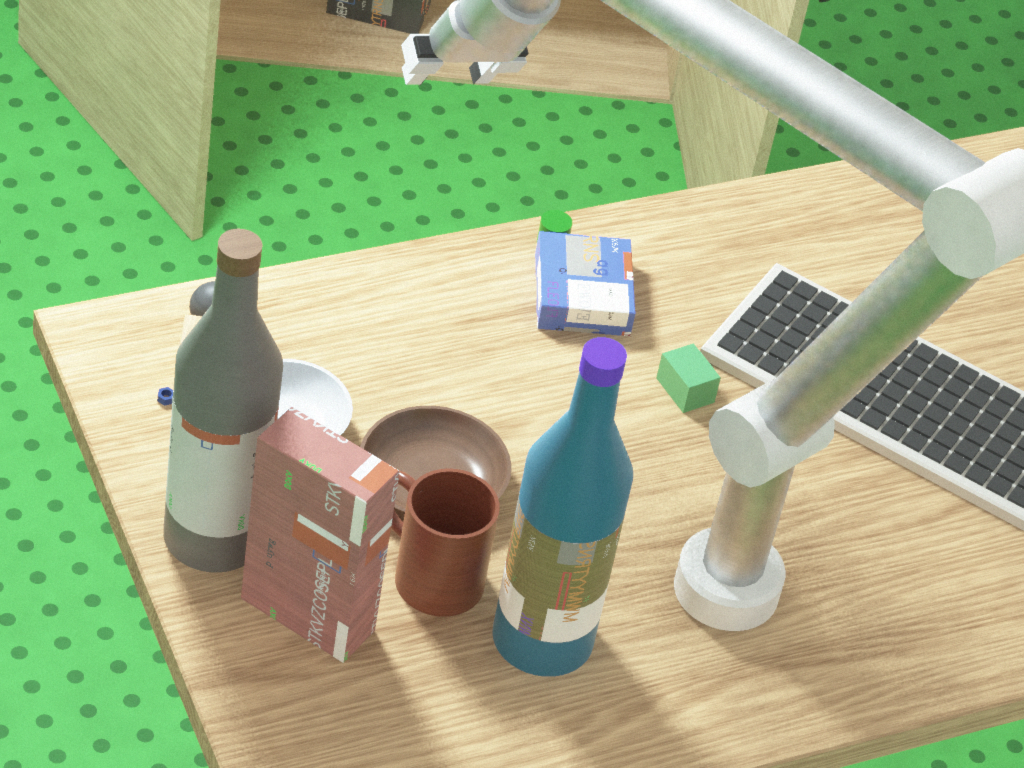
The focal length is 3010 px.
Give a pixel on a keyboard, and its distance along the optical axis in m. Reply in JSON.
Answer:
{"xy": [902, 406], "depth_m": 2.420}

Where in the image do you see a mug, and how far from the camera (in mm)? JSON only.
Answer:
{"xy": [445, 540], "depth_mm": 2167}

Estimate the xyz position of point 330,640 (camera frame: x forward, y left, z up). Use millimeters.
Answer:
(2178, 132, -186)

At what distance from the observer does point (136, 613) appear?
3116 mm

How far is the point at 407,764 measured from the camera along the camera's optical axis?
2130 mm

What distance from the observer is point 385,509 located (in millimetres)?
2099

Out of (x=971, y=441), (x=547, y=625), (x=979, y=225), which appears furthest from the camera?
(x=971, y=441)

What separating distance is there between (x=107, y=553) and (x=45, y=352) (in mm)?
812

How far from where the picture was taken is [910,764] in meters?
3.111

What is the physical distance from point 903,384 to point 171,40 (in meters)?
1.220

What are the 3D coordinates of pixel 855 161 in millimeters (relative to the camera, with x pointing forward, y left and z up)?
(1927, -220, 143)

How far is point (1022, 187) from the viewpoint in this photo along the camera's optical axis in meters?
1.853

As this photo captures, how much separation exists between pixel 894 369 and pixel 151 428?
605mm

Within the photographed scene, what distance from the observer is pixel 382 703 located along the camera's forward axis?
2.165 m

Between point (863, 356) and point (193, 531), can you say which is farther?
point (193, 531)

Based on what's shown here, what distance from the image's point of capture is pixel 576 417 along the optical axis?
2.043 meters

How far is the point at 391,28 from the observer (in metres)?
3.813

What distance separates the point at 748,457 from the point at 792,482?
0.249 meters
